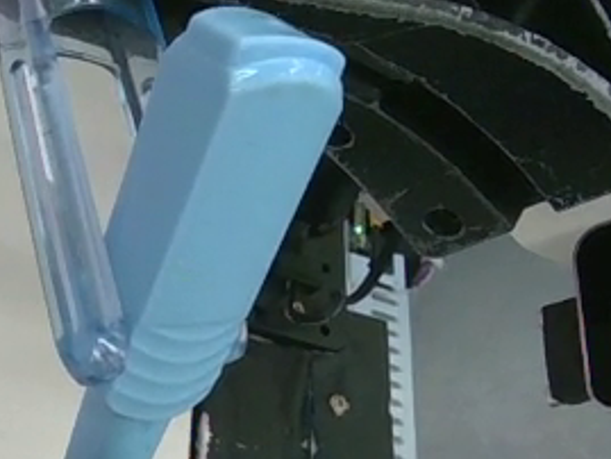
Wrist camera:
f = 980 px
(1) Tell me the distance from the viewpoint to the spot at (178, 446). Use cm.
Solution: 46.2 centimetres.
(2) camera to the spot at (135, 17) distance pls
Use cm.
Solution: 13.5 centimetres.
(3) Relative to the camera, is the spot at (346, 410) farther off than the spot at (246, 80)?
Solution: Yes.
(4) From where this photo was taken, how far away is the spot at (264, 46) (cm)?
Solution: 10.9 centimetres.
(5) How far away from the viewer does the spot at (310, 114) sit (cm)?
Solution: 11.3 centimetres.
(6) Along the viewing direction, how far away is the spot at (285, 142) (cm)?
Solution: 11.3 centimetres.
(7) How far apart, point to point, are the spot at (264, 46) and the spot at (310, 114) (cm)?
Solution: 0.9 centimetres.
